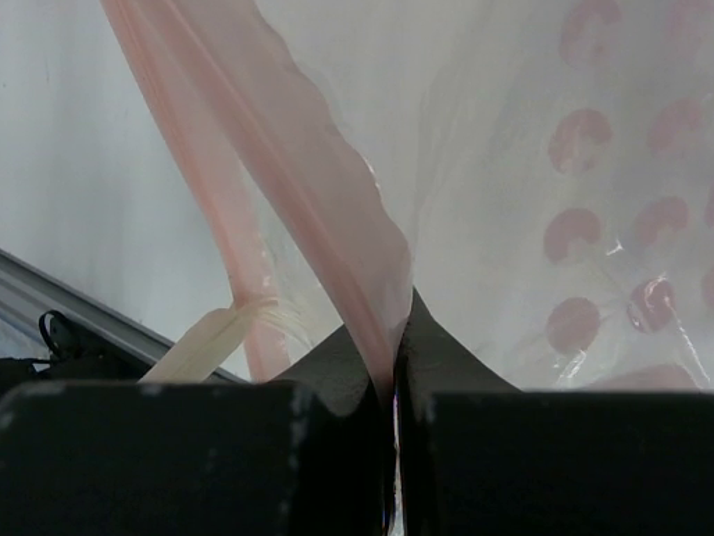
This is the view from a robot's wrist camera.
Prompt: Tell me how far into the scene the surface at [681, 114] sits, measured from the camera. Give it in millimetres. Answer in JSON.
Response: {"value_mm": 284}

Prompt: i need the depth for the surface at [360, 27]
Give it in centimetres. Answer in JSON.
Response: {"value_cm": 36.1}

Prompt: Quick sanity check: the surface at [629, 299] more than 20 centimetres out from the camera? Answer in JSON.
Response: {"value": true}

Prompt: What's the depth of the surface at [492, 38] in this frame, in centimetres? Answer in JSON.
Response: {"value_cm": 32.3}

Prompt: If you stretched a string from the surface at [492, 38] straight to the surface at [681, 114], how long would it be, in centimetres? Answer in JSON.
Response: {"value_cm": 12.0}

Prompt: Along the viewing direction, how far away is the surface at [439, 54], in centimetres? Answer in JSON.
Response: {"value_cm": 34.0}

